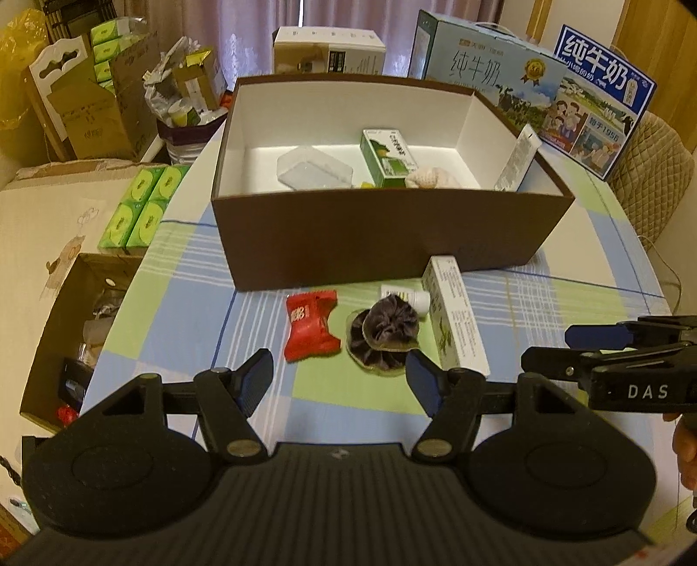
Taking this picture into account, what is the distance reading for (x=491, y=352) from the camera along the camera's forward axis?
0.955ft

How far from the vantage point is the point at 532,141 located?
0.29 meters

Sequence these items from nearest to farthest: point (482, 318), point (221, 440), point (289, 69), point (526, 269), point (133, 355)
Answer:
point (221, 440)
point (133, 355)
point (482, 318)
point (526, 269)
point (289, 69)

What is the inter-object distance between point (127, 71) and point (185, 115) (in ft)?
0.92

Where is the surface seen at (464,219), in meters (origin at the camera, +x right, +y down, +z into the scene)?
(0.109, -0.050, 0.268)

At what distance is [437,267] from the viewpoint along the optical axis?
0.981 ft

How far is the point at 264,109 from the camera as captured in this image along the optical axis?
1.273ft

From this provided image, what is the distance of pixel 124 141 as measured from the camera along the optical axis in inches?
32.65

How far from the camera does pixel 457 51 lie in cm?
41.5

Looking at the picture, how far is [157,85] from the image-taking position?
0.78 metres

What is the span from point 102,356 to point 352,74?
0.44m

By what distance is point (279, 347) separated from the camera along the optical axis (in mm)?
277

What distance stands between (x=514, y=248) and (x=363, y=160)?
0.24m

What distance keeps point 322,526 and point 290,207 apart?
209mm

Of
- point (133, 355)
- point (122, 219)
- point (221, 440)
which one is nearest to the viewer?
point (221, 440)

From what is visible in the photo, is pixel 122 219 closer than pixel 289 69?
No

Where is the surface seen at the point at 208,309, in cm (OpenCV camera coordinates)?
(-12.6, 3.1, 29.1)

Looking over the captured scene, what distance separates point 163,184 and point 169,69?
505 mm

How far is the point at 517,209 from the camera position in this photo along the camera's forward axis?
26.7cm

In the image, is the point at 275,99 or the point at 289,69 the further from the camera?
the point at 289,69

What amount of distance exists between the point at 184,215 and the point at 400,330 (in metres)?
0.29

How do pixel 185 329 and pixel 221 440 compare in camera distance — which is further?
pixel 185 329

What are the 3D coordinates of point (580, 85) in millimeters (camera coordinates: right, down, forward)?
(486, -388, 436)
